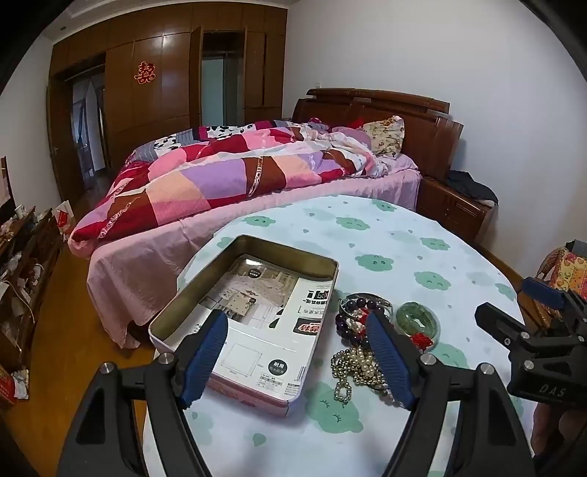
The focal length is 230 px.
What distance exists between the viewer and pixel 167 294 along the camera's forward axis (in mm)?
735

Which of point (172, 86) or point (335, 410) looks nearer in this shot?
point (335, 410)

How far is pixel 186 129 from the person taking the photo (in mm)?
2422

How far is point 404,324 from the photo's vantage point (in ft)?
0.724

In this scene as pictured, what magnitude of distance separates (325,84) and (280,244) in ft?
8.895

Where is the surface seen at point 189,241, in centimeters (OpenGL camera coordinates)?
(-36.2, 4.0, -70.8)

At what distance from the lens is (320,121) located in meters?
2.076

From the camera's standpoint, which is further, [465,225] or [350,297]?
[465,225]

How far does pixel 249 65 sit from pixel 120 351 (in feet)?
11.029

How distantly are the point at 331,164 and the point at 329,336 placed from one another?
3.360ft

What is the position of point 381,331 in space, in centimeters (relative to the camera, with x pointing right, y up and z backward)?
(3.8, -3.5, -9.1)

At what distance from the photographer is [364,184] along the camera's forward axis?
1105 mm

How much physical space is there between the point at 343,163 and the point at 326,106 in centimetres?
140.2

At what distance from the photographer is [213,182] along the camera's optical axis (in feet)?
2.504

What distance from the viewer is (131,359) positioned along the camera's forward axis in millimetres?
706

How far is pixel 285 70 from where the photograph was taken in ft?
8.432

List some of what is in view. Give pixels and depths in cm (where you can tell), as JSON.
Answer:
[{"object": "green jade bangle", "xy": [418, 319]}, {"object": "dark bead bracelet", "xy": [357, 304]}, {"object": "patchwork quilt", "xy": [205, 176], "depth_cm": 76.1}, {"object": "open metal tin", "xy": [176, 301], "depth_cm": 20.4}]

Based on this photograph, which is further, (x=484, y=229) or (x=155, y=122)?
(x=155, y=122)
